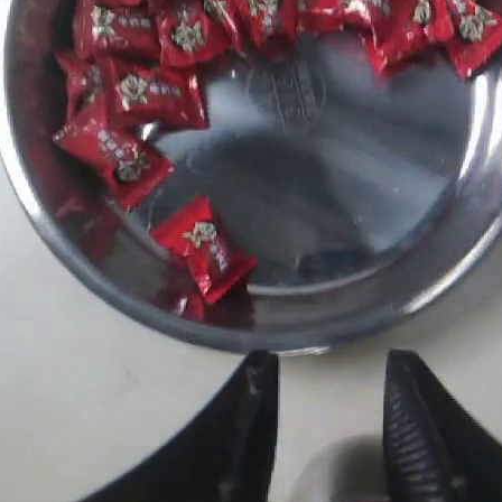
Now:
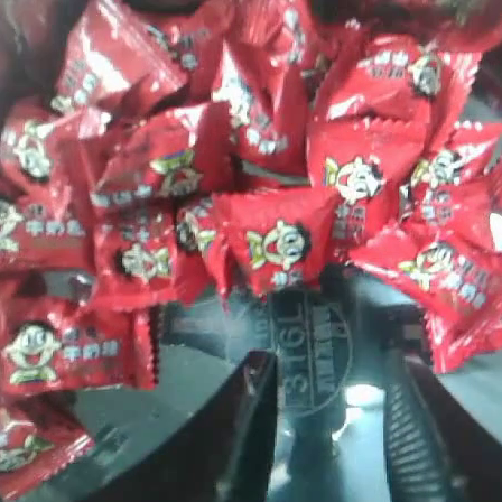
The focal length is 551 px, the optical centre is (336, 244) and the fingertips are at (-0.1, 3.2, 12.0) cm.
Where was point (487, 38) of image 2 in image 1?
out of view
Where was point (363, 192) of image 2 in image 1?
out of view
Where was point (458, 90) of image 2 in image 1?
out of view
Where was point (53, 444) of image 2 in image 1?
[150, 164]
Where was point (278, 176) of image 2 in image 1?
out of view
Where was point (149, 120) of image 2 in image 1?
out of view
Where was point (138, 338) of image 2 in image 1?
[191, 90]
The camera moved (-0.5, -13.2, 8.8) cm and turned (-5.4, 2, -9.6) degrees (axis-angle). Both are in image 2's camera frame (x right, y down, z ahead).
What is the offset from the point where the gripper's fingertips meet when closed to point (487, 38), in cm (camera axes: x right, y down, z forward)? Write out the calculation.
In image 1: out of view, so can't triangulate
Estimated depth: about 14.9 cm
Right of the camera = (x - centre x) * depth / focal length = (487 - 336) * 14.9 / 551 = 4.1 cm
Down from the camera = (y - centre y) * depth / focal length = (38 - 244) * 14.9 / 551 = -5.6 cm
Offset = (right, down, depth) - fingertips = (4.1, -5.6, 14.9) - (-0.1, 3.2, 12.0) = (4.2, -8.8, 2.9) cm
Between the fingers? no
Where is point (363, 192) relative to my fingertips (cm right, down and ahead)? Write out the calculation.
In image 1: out of view, so can't triangulate
Estimated depth: about 14.7 cm
Right of the camera = (x - centre x) * depth / focal length = (363 - 336) * 14.7 / 551 = 0.7 cm
Down from the camera = (y - centre y) * depth / focal length = (192 - 244) * 14.7 / 551 = -1.4 cm
Offset = (right, down, depth) - fingertips = (0.7, -1.4, 14.7) - (-0.1, 3.2, 12.0) = (0.8, -4.6, 2.7) cm
Between the fingers? no
